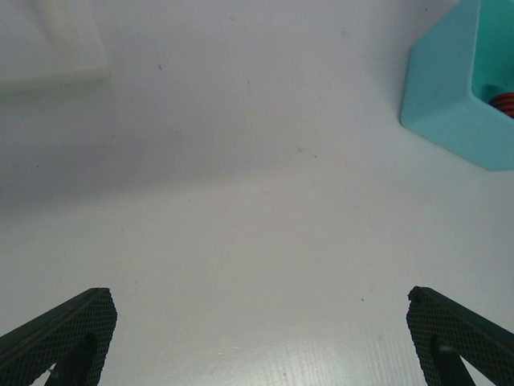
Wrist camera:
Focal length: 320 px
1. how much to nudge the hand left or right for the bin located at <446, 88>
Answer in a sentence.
The side-to-side move that centers the gripper on the bin located at <446, 88> is 14.7 centimeters to the right.
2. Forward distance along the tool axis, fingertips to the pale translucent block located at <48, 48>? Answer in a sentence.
Ignoring sideways offset, the pale translucent block located at <48, 48> is ahead of the fingertips along the tool axis by 12.7 centimeters.
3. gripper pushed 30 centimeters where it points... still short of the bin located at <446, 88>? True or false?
False.
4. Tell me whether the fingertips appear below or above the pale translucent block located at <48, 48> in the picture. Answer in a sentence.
The fingertips appear below the pale translucent block located at <48, 48> in the picture.
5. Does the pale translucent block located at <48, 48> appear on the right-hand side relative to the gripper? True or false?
False.
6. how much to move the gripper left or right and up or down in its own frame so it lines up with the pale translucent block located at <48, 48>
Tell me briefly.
You'd move 12.0 centimeters to the left and 7.1 centimeters up.
